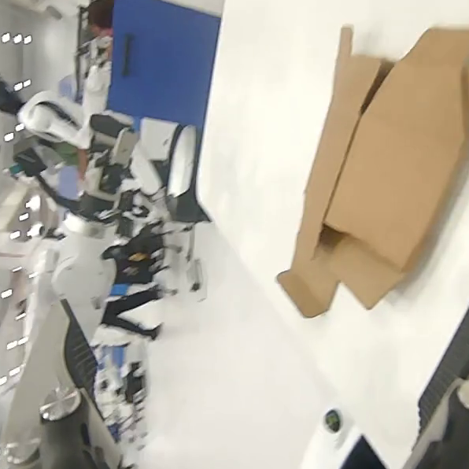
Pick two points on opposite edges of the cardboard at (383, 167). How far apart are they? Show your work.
Real size: about 16.7 cm
Opposite edges: (352, 291), (416, 43)
Size in pixels = sqrt((416 - 352)^2 + (291 - 43)^2) = 256 px
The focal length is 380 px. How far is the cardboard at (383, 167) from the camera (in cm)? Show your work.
Depth = focal length * real size / size in pixels = 380 * 16.7 / 256 = 24.8 cm
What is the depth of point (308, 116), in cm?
38.1
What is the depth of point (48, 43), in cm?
587.4
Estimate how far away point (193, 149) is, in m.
2.62
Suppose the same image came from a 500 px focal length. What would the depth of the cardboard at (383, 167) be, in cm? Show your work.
Depth = focal length * real size / size in pixels = 500 * 16.7 / 256 = 32.6 cm
